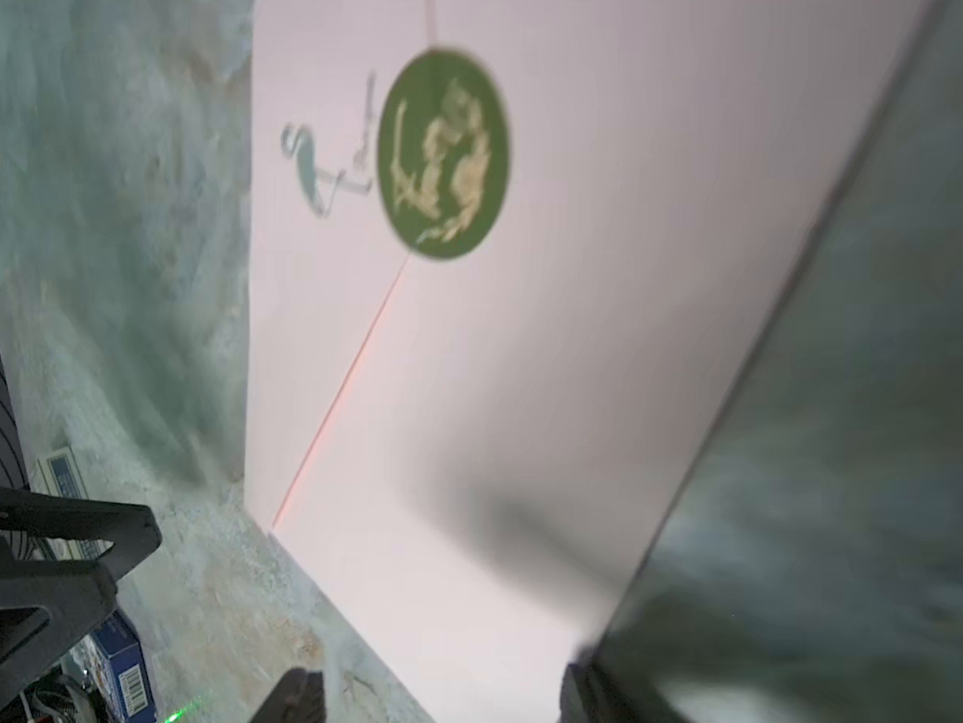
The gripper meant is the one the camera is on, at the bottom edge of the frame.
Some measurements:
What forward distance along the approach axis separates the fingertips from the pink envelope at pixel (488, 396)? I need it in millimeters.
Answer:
About 21mm along the axis.
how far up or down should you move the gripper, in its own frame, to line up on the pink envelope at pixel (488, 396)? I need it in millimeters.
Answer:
The gripper should go 45mm up.
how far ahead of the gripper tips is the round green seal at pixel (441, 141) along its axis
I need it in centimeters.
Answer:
Close to 3.3cm.
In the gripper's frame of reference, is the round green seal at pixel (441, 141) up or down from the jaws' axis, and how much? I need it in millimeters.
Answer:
Move 83mm up.
